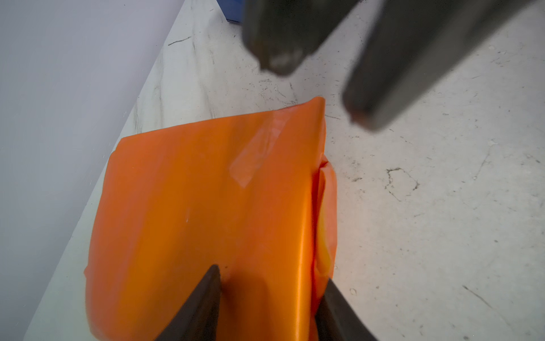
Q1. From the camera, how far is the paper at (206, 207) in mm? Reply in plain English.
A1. The paper at (206, 207) lies at roughly 115 mm from the camera.

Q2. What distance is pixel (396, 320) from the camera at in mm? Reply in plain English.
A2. The range from the camera to pixel (396, 320) is 122 mm.

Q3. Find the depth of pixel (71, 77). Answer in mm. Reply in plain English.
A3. From the lens, pixel (71, 77) is about 319 mm away.

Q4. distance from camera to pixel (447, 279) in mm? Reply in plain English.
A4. Pixel (447, 279) lies at roughly 119 mm from the camera.

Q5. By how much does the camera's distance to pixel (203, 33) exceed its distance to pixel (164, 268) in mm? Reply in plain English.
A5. The depth gap between pixel (164, 268) and the farther pixel (203, 33) is 269 mm.

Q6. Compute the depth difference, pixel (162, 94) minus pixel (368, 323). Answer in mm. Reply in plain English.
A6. Compared with pixel (368, 323), pixel (162, 94) is farther from the lens by 227 mm.

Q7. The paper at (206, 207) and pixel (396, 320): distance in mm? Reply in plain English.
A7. The paper at (206, 207) and pixel (396, 320) sit about 138 mm from each other.

